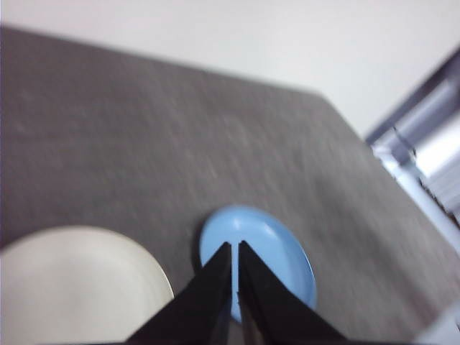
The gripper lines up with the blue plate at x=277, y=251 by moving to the right.
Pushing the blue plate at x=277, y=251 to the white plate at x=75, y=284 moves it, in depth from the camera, closer
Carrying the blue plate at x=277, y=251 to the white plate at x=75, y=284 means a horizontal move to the left in the frame.
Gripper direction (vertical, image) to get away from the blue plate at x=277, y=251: up.
